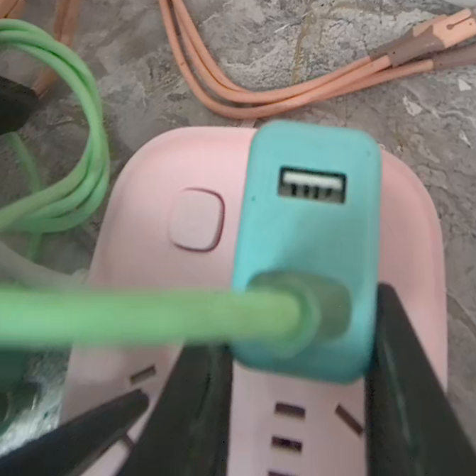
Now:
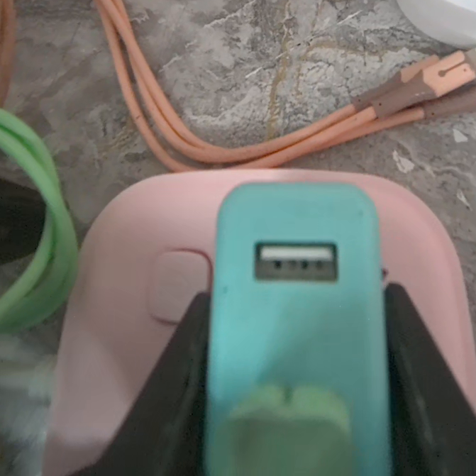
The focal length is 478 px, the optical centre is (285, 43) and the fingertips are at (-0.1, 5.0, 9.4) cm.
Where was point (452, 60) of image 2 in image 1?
[460, 15]
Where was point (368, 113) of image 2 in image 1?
[383, 60]
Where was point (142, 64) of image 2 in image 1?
[187, 19]
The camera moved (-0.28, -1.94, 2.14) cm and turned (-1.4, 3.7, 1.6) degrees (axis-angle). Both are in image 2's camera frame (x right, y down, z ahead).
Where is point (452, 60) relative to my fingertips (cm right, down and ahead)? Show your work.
Match in image 1: (460, 15)
Lens distortion: small
Corrected for the turn = (460, 15) rotated by (1.4, -3.7, -1.6) degrees = (425, 0)
Disparity in y = 0 − 60 = -60 px
Pixels from centre = 0 − 43 = -43 px
Depth = (focal length × move down − pixels from centre × move ahead) ÷ disparity = (478 × (-1.94) − (-43) × 2.14) ÷ (-60) = (-927.32 − (-92.02)) ÷ (-60) = -835.3 ÷ (-60) = 13.9 cm
Right of the camera = (x − centre x) × depth ÷ focal length = (452 − 285) × 13.9 ÷ 478 = 4.9 cm
Down from the camera = (y − centre y) × depth ÷ focal length = (60 − 43) × 13.9 ÷ 478 = 0.5 cm
Offset = (right, down, depth) − fingertips = (4.9, 0.5, 13.9) − (-0.1, 5.0, 9.4) = (5.0, -4.5, 4.5) cm
Between the fingers? no
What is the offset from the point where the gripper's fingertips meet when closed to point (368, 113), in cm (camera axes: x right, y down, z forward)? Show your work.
Match in image 1: (383, 60)
Lens distortion: small
Corrected for the turn = (383, 60) rotated by (1.4, -3.7, -1.6) degrees = (351, 46)
Disparity in y = 46 − 113 = -67 px
Pixels from centre = 46 − 43 = 3 px
Depth = (focal length × move down − pixels from centre × move ahead) ÷ disparity = (478 × (-1.94) − 3 × 2.14) ÷ (-67) = (-927.32 − 6.42) ÷ (-67) = -933.74 ÷ (-67) = 13.9 cm
Right of the camera = (x − centre x) × depth ÷ focal length = (368 − 285) × 13.9 ÷ 478 = 2.4 cm
Down from the camera = (y − centre y) × depth ÷ focal length = (113 − 43) × 13.9 ÷ 478 = 2.0 cm
Offset = (right, down, depth) − fingertips = (2.4, 2.0, 13.9) − (-0.1, 5.0, 9.4) = (2.5, -3.0, 4.5) cm
Between the fingers? no
